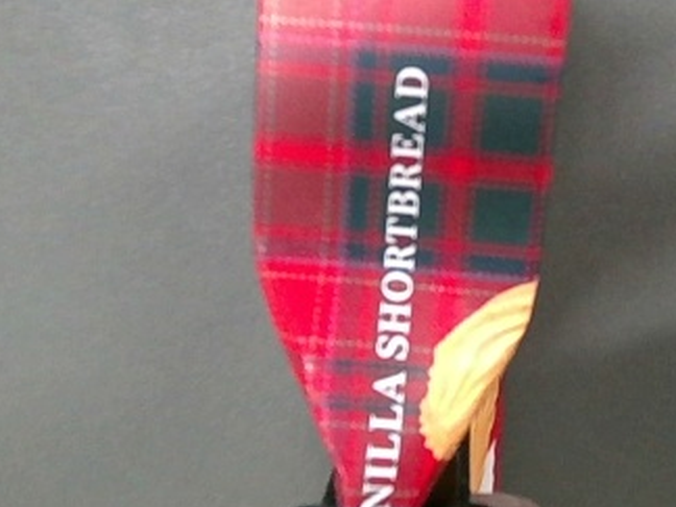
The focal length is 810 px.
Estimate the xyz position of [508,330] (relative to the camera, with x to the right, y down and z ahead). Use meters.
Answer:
(0.024, 0.011, 0.112)

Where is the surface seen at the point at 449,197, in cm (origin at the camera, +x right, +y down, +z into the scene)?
(1.5, -0.7, 10.6)

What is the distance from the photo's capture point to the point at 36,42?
23.4cm

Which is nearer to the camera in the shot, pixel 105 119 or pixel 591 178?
pixel 591 178

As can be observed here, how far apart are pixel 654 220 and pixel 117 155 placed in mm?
149

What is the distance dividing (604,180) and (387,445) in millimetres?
125

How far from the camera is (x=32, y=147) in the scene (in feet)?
0.788

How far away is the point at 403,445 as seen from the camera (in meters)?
0.114

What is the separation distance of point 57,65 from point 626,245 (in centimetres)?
16.5

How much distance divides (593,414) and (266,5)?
6.44 inches

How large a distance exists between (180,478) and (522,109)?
185 mm

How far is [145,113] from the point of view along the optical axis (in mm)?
232

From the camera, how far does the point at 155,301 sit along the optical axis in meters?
0.242

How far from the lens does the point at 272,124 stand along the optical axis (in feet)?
0.354

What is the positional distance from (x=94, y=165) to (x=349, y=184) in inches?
5.82

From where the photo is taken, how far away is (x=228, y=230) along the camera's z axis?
0.234 m

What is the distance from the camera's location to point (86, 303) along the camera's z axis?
24.7cm

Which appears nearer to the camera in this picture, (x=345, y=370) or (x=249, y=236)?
(x=345, y=370)

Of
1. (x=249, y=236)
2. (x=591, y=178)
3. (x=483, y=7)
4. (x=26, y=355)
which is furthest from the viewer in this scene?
(x=26, y=355)

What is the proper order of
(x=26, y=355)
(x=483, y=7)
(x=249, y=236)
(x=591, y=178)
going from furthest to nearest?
(x=26, y=355)
(x=249, y=236)
(x=591, y=178)
(x=483, y=7)

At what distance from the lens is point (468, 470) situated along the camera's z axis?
13.4 cm

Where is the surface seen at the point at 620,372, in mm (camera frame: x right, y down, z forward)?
(79, 33, 220)

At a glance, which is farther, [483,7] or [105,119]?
[105,119]
